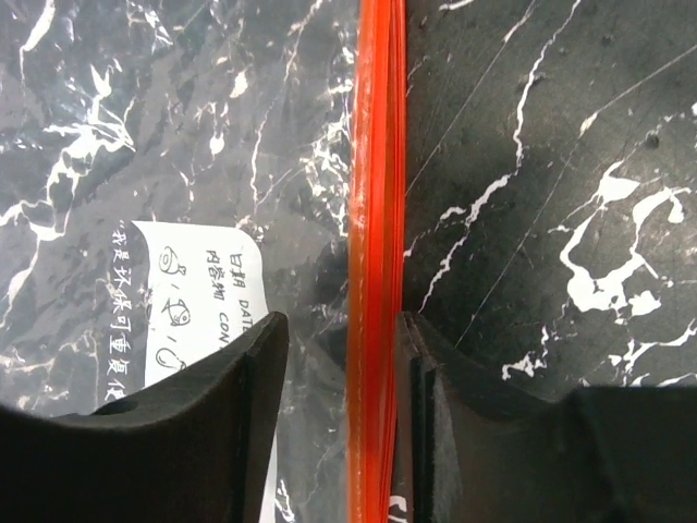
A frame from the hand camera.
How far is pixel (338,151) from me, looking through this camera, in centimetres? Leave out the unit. 15.6
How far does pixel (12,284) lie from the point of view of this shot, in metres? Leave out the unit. 0.224
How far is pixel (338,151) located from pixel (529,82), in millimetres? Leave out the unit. 62
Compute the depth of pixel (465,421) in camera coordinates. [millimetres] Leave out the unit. 70
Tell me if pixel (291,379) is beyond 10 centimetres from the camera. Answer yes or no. Yes
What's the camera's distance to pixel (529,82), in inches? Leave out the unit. 5.2
